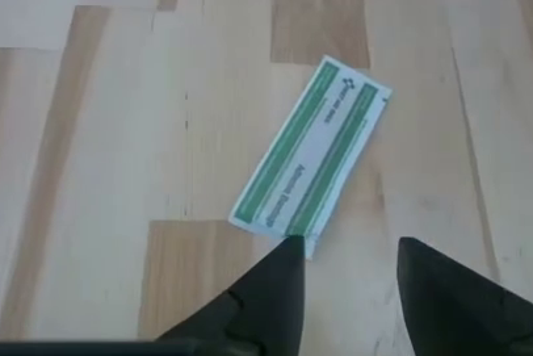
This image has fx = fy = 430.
width of the green-striped white packet at <311, 146> in scene	3cm.
depth at the green-striped white packet at <311, 146>	18cm.
